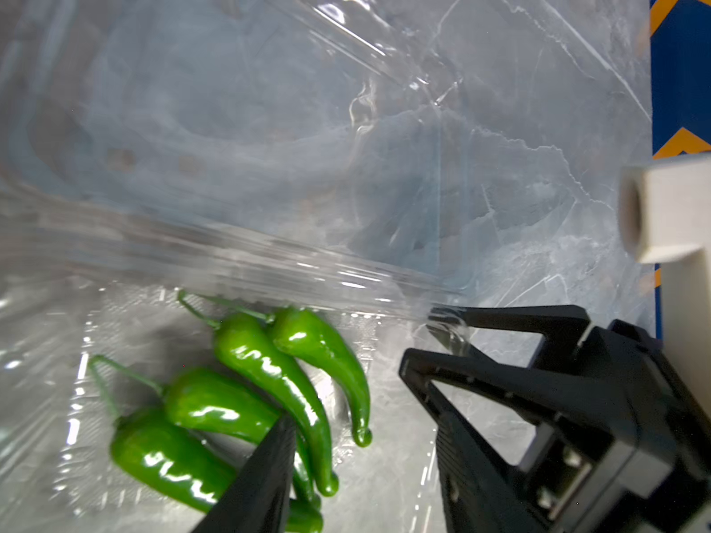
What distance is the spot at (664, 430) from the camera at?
9.0 cm.
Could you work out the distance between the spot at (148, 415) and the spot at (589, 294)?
Around 37.3 cm.
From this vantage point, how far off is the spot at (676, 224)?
The camera is 9.0 cm from the spot at (676, 224).
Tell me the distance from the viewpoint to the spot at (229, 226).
The camera is 14.4 cm from the spot at (229, 226).
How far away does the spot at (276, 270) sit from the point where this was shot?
Maybe 15.6 cm.
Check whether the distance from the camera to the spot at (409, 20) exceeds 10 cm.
yes
